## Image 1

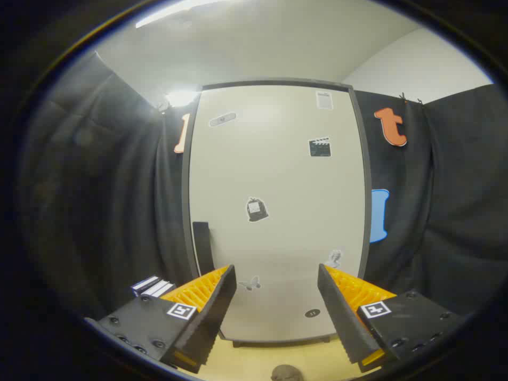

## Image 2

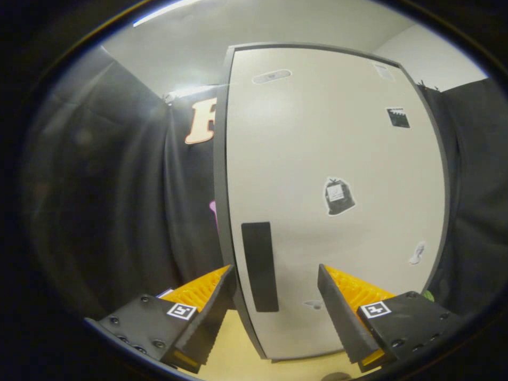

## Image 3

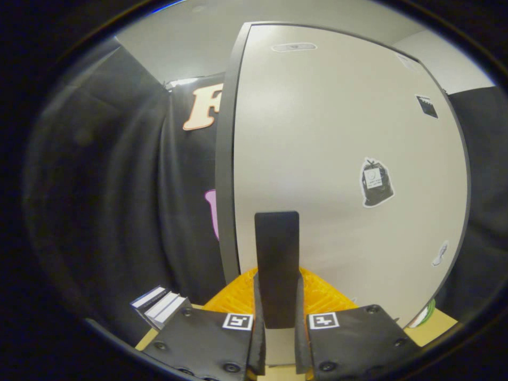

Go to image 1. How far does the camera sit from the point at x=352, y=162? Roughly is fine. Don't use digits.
thirty centimetres
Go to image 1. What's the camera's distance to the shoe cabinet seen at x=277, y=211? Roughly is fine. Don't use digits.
thirty-one centimetres
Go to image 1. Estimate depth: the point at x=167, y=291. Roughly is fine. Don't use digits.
forty-seven centimetres
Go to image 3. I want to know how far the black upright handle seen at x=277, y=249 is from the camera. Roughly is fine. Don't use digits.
twelve centimetres
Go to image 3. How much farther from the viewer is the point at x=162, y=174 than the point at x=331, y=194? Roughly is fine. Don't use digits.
fifty-nine centimetres
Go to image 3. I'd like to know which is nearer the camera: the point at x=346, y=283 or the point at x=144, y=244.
the point at x=346, y=283
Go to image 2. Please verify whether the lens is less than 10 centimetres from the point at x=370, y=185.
nope
